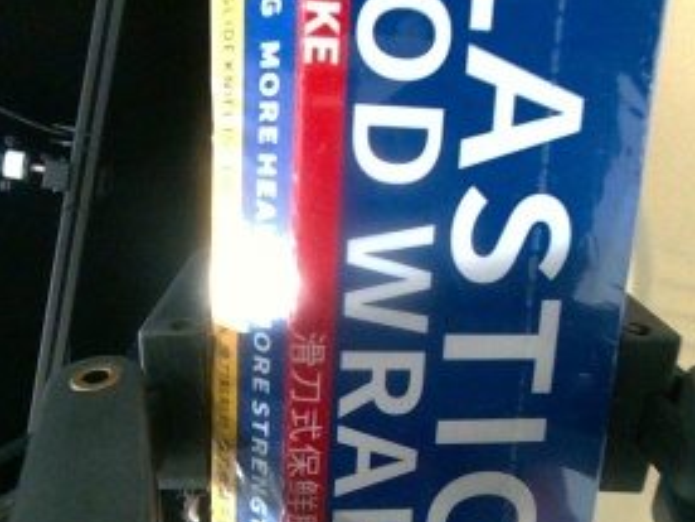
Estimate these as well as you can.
How far do you reckon the spot at pixel (343,213) is from the spot at pixel (260,399)?
[A] 0.051 meters
[B] 0.027 meters
[C] 0.014 meters
[B] 0.027 meters
From where this photo was taken, how far away is the box at (462,258)?
[A] 0.153 meters
[B] 0.335 meters
[C] 0.737 meters
[D] 0.069 meters
[D] 0.069 meters
How much is the distance from the spot at pixel (313,157) to the box at (462,258)?
[A] 0.040 meters
[B] 0.069 meters
[C] 0.022 meters
[C] 0.022 meters
